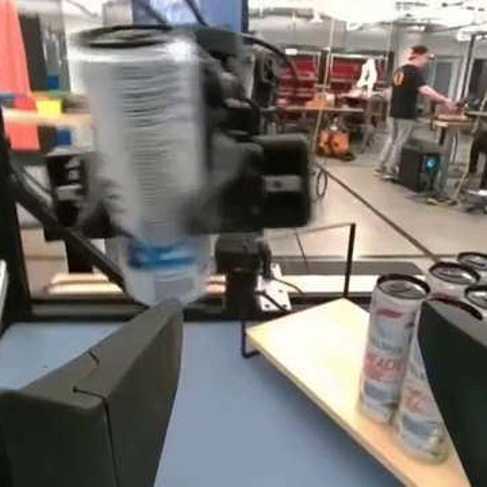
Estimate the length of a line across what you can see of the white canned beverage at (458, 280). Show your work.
Real span ≈ 4.8 cm
Edges: (428, 277), (476, 283)
Span in pixels = √((476 - 428)² + (283 - 277)²) = 48 px
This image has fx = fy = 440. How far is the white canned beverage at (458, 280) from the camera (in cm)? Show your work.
Depth = focal length · real span / span in pixels = 440 · 4.8 / 48 = 44.0 cm
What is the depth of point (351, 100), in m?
5.359
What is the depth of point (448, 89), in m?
5.091
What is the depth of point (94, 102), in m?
0.158
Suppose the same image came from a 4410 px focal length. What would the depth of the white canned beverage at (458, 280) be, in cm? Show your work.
Depth = focal length · real span / span in pixels = 4410 · 4.8 / 48 = 441.0 cm
